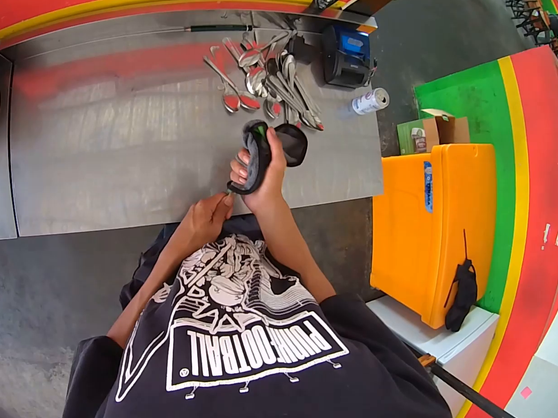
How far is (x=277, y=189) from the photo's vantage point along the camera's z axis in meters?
0.432

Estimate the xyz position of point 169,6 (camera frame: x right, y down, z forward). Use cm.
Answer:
(-22.4, -45.2, 46.1)

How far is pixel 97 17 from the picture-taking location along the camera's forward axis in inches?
16.48

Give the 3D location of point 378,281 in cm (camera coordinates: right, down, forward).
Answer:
(68.5, 49.0, 175.9)

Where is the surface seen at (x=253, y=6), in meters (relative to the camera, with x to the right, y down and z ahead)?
(-0.038, -0.471, 0.525)

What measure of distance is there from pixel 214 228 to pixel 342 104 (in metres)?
0.519

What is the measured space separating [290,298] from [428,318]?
128.9 centimetres

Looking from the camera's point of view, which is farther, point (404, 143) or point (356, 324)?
point (404, 143)

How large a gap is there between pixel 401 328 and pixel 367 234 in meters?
0.655

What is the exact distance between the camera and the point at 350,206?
1.662 m

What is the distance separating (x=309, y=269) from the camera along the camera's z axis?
0.431 metres

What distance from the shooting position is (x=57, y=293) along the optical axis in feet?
4.051

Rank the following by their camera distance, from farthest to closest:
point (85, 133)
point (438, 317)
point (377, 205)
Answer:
point (377, 205) > point (438, 317) > point (85, 133)

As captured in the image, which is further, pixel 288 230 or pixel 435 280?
pixel 435 280

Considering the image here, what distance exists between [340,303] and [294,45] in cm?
60.6

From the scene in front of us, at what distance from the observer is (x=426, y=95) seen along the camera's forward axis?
1757 millimetres

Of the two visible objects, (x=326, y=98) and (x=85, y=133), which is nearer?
(x=85, y=133)

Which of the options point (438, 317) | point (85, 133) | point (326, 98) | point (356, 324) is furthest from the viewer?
point (438, 317)

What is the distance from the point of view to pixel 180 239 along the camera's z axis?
38.4 centimetres

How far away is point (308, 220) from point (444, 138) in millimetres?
1027

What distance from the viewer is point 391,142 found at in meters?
1.789

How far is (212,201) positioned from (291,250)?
0.475ft

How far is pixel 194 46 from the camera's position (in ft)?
1.919
